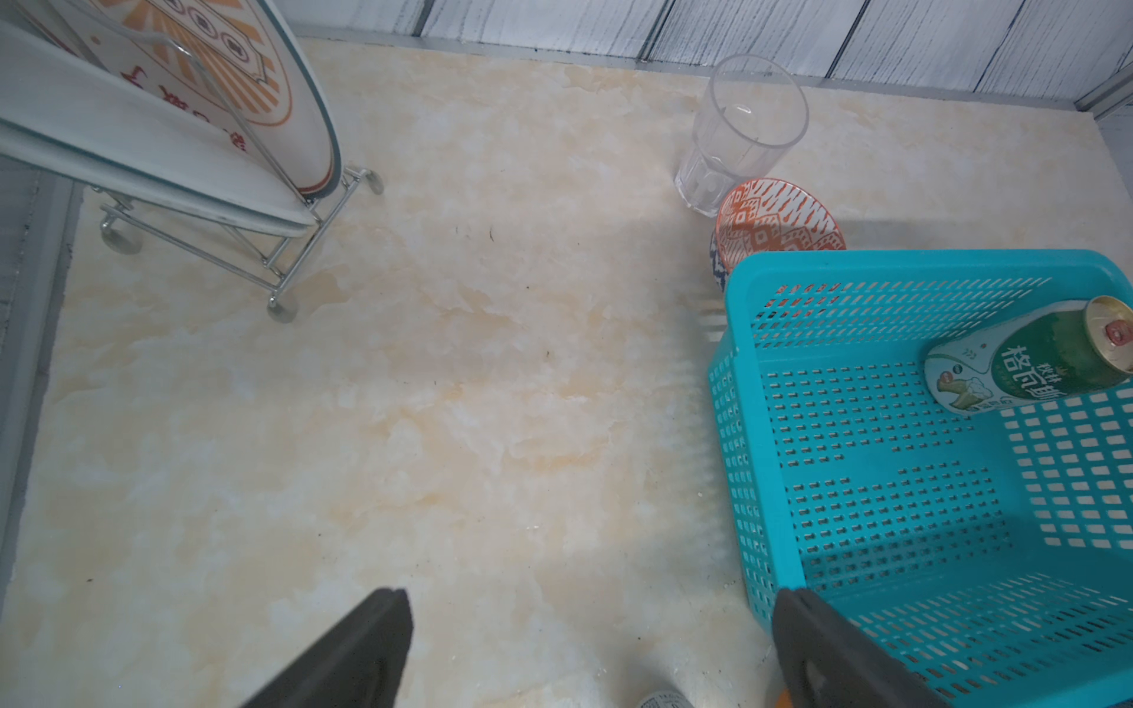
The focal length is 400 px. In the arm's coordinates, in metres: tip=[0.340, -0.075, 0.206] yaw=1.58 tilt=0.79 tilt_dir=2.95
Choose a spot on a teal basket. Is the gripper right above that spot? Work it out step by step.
Teal basket: pixel (953, 527)
Where the gripper would land: (523, 534)
Gap right in the picture ≈ 0.366 m
Gap up in the picture ≈ 0.001 m
Picture right, in the arm's axes = (cos(yaw), sin(yaw)) = (cos(1.58), sin(1.58)) = (-0.009, 1.000)
Picture up, in the arm's axes = (-sin(yaw), cos(yaw)) = (-1.000, -0.009)
Move = gap right * picture right + gap up * picture up = 0.366 * (-0.009, 1.000) + 0.001 * (-1.000, -0.009) = (-0.004, 0.366) m
New position = tip + move = (0.340, -0.075) + (-0.004, 0.366) = (0.336, 0.291) m
Length of the move = sqrt((-0.004)^2 + 0.366^2) = 0.366 m
Lined up (within 0.02 m)? 0.366 >= 0.02, so no
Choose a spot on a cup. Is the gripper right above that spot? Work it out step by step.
Cup: pixel (749, 92)
Where the gripper would land: (523, 534)
Gap right in the picture ≈ 0.166 m
Gap up in the picture ≈ 0.319 m
Picture right, in the arm's axes = (cos(yaw), sin(yaw)) = (cos(1.58), sin(1.58)) = (-0.009, 1.000)
Picture up, in the arm's axes = (-sin(yaw), cos(yaw)) = (-1.000, -0.009)
Move = gap right * picture right + gap up * picture up = 0.166 * (-0.009, 1.000) + 0.319 * (-1.000, -0.009) = (-0.320, 0.163) m
New position = tip + move = (0.340, -0.075) + (-0.320, 0.163) = (0.020, 0.088) m
Length of the move = sqrt((-0.320)^2 + 0.163^2) = 0.359 m
Lined up (within 0.02 m)? 0.359 >= 0.02, so no
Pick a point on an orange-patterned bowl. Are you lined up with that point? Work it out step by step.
Orange-patterned bowl: pixel (773, 217)
Where the gripper would land: (523, 534)
Gap right in the picture ≈ 0.198 m
Gap up in the picture ≈ 0.235 m
Picture right, in the arm's axes = (cos(yaw), sin(yaw)) = (cos(1.58), sin(1.58)) = (-0.009, 1.000)
Picture up, in the arm's axes = (-sin(yaw), cos(yaw)) = (-1.000, -0.009)
Move = gap right * picture right + gap up * picture up = 0.198 * (-0.009, 1.000) + 0.235 * (-1.000, -0.009) = (-0.237, 0.196) m
New position = tip + move = (0.340, -0.075) + (-0.237, 0.196) = (0.103, 0.121) m
Length of the move = sqrt((-0.237)^2 + 0.196^2) = 0.308 m
Lined up (within 0.02 m)? 0.308 >= 0.02, so no
